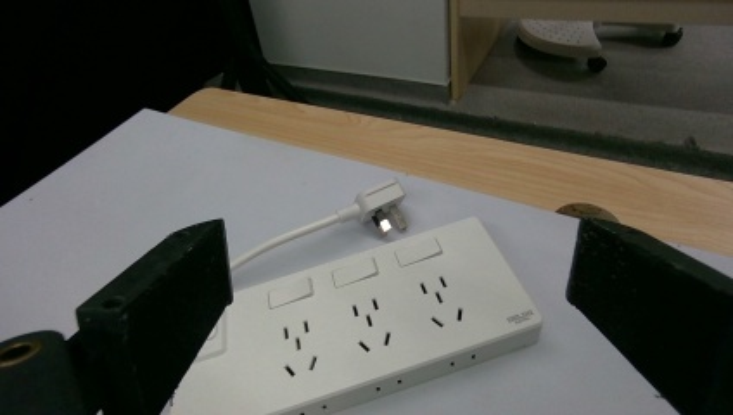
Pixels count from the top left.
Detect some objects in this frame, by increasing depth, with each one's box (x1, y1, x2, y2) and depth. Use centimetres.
1. white power strip: [173, 218, 541, 415]; 21.9 cm
2. white power plug: [230, 178, 408, 270]; 27.6 cm
3. white office chair: [519, 19, 683, 73]; 146.6 cm

